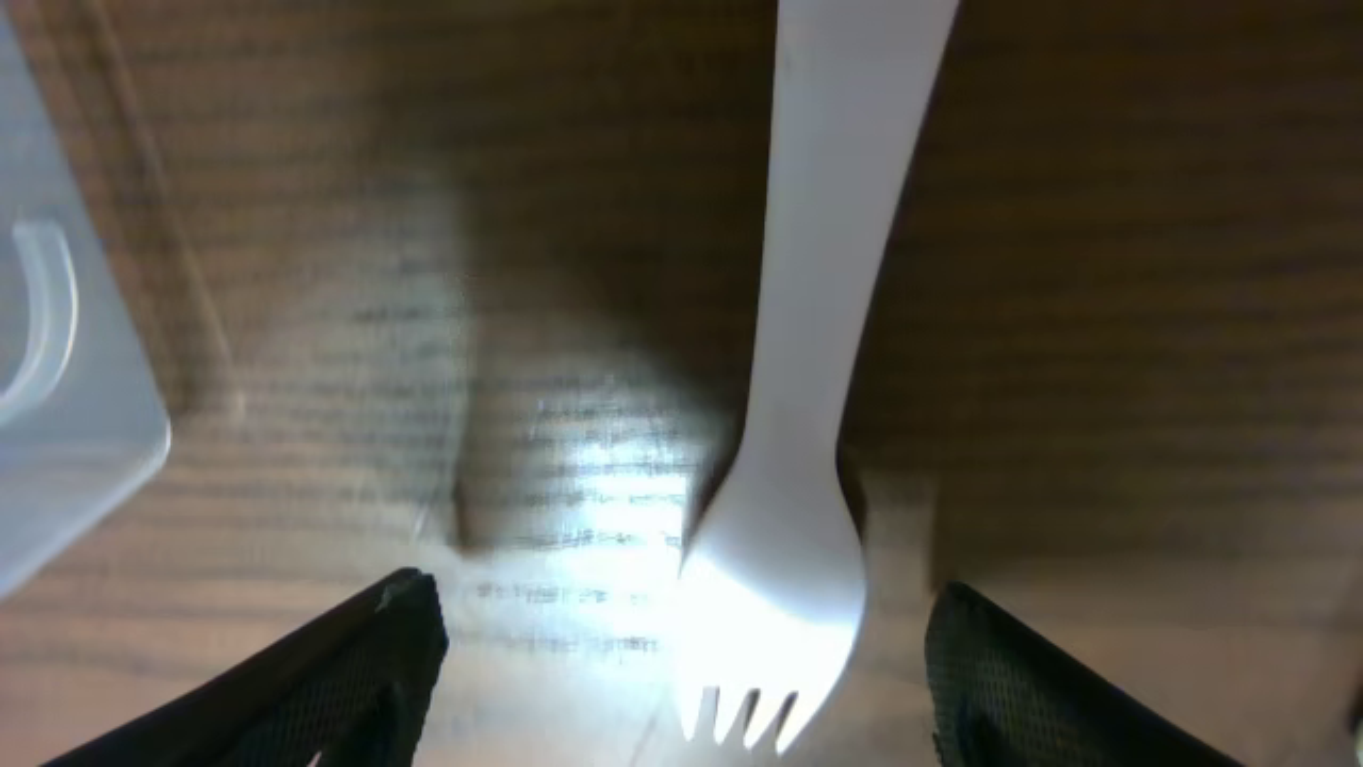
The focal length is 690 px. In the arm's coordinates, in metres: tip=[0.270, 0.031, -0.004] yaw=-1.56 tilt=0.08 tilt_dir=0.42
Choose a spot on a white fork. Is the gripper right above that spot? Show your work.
White fork: pixel (774, 574)
Where the gripper would land: (674, 621)
Offset right in the picture ~ 0.014 m
Offset up in the picture ~ 0.010 m
Picture right, in the arm's axes = (cos(yaw), sin(yaw)) = (cos(-1.56), sin(-1.56)) = (0.011, -1.000)
Picture up, in the arm's axes = (-sin(yaw), cos(yaw)) = (1.000, 0.011)
Move = offset right * picture right + offset up * picture up = 0.014 * (0.011, -1.000) + 0.010 * (1.000, 0.011) = (0.010, -0.014) m
Goal = tip + move = (0.270, 0.031) + (0.010, -0.014) = (0.280, 0.017) m
Length of the move = sqrt(0.010**2 + (-0.014)**2) = 0.017 m
Lined up (within 0.02 m)? 0.017 < 0.02, so yes
